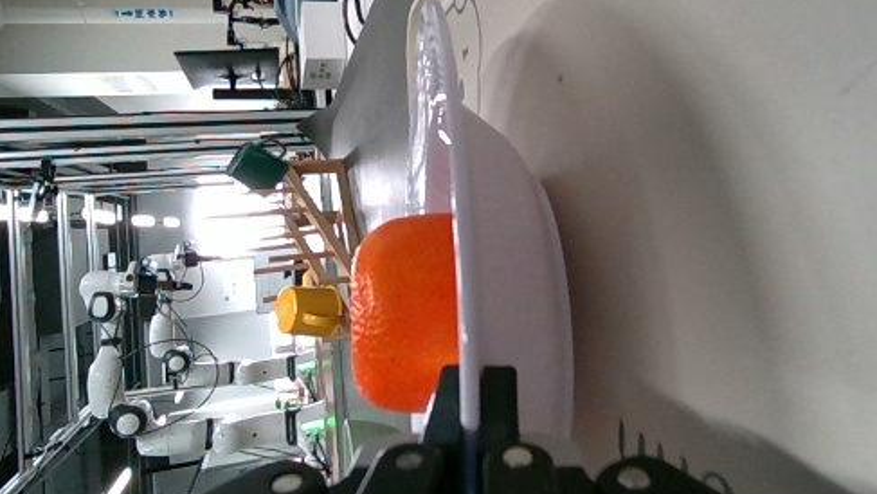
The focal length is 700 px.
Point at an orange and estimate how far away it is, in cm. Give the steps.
Position in the image: (402, 298)
Opposite edges: (399, 219), (407, 411)
Size in the image = √((407 − 399)² + (411 − 219)²) = 192 px
Actual size ≈ 5.8 cm
Distance from the camera = focal length × actual size ÷ size in the image = 700 × 5.8 ÷ 192 = 21.1 cm
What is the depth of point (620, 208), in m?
0.18
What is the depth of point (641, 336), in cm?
17.6
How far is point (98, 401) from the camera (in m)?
2.42
